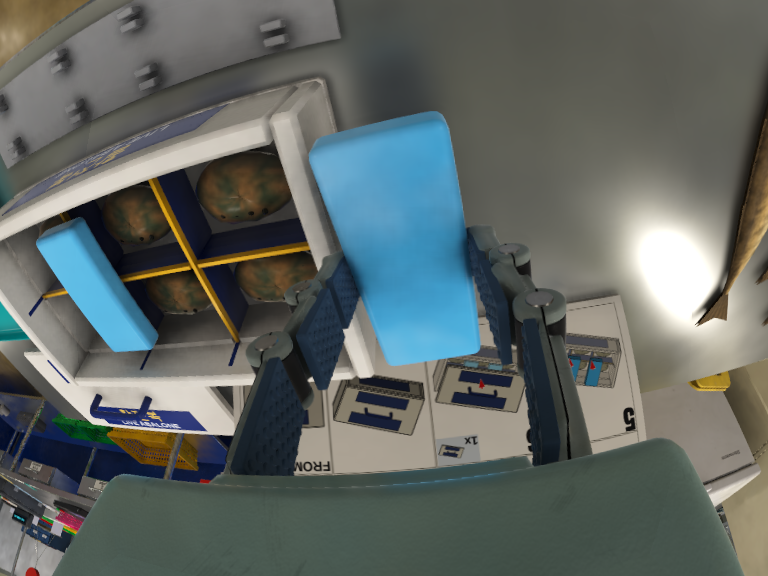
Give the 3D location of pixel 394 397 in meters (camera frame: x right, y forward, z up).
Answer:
(0.010, 0.366, -0.105)

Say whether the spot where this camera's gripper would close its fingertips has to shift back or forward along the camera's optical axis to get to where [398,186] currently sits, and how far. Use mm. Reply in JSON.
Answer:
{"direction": "back", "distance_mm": 19}

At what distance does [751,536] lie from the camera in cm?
103.1

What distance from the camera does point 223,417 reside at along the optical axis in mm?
483

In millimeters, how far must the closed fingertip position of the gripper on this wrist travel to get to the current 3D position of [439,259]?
17

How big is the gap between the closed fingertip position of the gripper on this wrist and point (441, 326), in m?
0.043

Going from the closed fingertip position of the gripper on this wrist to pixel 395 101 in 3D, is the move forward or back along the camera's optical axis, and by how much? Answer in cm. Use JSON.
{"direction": "forward", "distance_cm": 7.8}

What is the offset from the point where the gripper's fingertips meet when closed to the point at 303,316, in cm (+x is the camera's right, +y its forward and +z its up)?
(-4.0, -3.4, -1.3)

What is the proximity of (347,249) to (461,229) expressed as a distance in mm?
50

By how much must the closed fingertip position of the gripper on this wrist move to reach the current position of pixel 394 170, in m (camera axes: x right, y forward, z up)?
(-0.007, -0.024, 0.042)

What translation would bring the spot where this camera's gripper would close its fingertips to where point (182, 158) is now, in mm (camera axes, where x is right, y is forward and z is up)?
(-114, 5, 63)

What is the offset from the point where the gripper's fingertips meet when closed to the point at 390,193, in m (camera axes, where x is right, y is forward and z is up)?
(-0.009, -0.017, 0.034)

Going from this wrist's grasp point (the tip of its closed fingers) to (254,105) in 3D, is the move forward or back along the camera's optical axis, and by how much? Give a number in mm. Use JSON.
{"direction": "forward", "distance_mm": 28}

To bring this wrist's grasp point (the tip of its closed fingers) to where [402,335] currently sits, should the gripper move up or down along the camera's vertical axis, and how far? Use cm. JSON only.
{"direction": "down", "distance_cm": 2.8}

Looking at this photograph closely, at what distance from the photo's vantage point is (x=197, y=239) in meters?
0.276

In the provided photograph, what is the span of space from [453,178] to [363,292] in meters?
0.070

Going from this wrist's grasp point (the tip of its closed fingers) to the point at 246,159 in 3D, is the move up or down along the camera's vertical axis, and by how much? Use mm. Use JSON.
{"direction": "up", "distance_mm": 82}

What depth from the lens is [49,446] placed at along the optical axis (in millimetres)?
2314

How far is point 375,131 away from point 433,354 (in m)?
0.127

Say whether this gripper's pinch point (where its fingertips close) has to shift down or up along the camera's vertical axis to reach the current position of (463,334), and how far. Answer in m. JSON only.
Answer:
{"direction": "down", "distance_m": 0.028}
